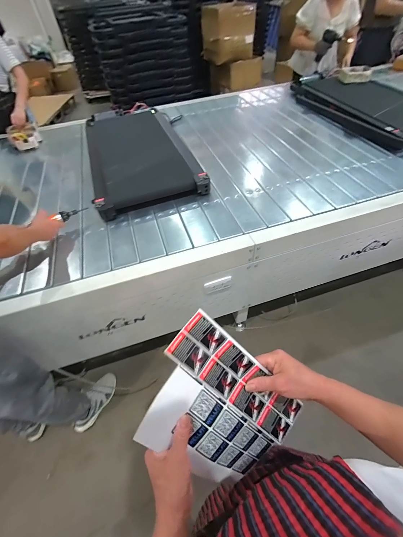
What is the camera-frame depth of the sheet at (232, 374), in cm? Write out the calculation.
Edges: (180, 330), (292, 424)
Actual size parallel to the image plane ~ 23.1 cm
Size in the image = sqrt((292 - 180)**2 + (424 - 330)**2) = 146 px
Focal length ~ 250 px
Distance from the camera = focal length * actual size / size in the image = 250 * 23.1 / 146 = 39.6 cm
